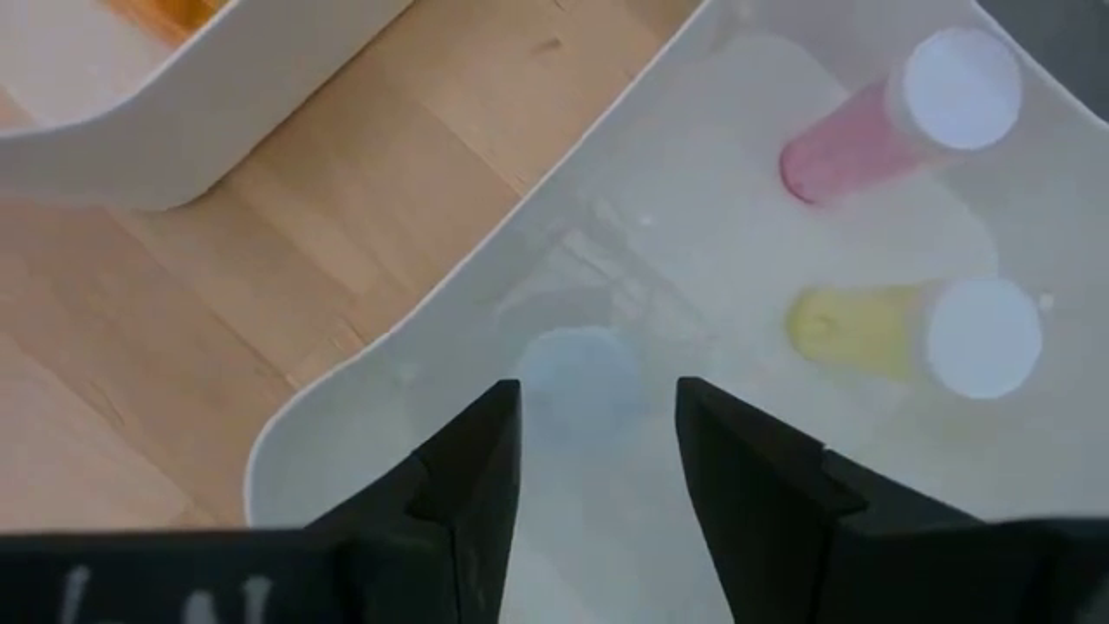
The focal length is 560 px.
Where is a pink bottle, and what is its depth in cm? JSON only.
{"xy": [860, 148], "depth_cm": 13.5}
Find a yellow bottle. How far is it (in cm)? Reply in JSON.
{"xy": [867, 330], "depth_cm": 14.0}
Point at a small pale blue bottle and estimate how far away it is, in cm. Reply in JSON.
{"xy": [581, 385], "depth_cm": 17.7}
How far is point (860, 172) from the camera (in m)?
0.143
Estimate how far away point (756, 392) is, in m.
0.177
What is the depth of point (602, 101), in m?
0.181
